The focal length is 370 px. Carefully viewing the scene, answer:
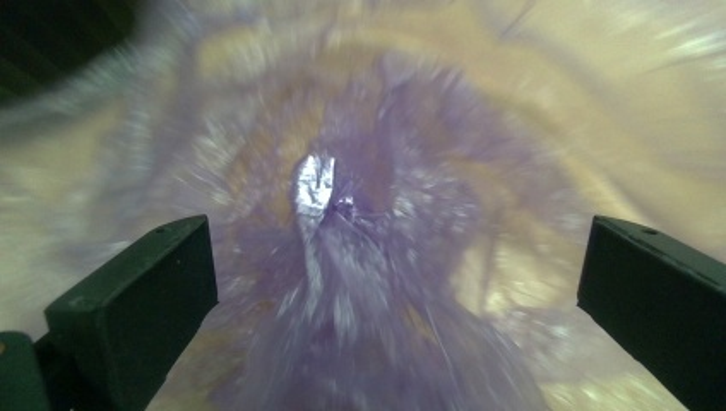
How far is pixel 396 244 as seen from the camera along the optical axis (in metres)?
0.153

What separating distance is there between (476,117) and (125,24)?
0.170m

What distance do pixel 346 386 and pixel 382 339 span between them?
0.021m

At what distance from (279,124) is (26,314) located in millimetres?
120

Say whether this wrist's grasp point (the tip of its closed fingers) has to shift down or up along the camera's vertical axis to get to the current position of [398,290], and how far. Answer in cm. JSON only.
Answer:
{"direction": "down", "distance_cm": 2.6}

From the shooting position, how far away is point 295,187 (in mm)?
157

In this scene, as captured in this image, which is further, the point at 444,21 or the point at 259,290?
the point at 444,21

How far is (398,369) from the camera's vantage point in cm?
14.0

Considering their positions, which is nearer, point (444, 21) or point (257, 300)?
point (257, 300)

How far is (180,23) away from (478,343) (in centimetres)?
19.6

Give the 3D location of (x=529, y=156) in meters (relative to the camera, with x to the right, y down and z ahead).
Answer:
(0.075, -0.022, 0.166)

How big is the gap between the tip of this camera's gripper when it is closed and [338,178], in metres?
0.053

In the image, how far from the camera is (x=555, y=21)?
0.185m

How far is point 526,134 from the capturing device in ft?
0.553

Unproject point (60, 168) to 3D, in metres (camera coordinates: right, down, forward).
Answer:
(-0.128, -0.015, 0.156)

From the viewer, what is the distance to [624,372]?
133 mm

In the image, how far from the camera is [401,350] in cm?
14.2

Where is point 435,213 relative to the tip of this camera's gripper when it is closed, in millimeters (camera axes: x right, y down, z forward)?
(22, -3, 45)

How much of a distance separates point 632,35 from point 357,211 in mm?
166

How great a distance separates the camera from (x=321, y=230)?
0.146 meters

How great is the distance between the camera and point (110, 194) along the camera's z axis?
15.4cm

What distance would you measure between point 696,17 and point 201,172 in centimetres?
25.3

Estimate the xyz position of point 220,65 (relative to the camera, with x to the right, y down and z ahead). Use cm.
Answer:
(-6.6, -6.5, 17.2)

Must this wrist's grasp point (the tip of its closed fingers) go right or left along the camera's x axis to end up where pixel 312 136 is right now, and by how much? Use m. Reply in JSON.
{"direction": "left", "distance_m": 0.031}
